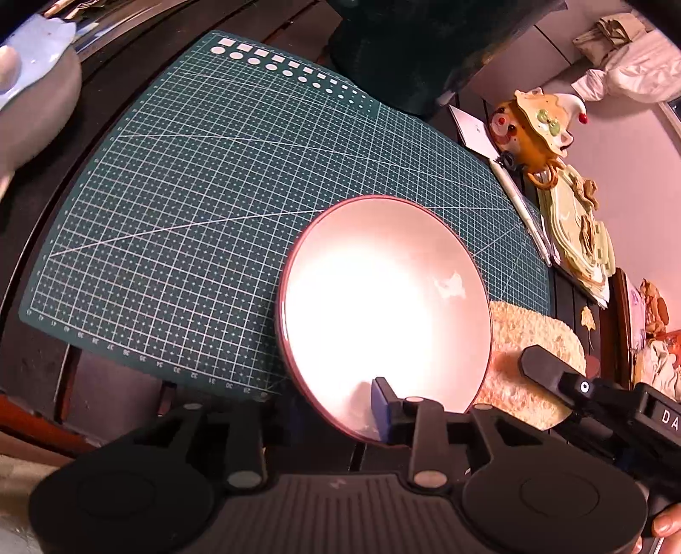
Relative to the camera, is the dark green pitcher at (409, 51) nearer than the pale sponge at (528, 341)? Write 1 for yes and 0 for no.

0

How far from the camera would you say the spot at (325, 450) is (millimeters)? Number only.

179

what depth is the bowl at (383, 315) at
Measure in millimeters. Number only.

148

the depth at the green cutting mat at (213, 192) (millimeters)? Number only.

178

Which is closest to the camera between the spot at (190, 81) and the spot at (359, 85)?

spot at (190, 81)

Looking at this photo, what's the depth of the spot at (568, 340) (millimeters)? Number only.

143

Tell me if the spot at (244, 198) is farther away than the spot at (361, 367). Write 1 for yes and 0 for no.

1

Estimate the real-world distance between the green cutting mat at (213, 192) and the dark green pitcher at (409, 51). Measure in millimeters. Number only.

219

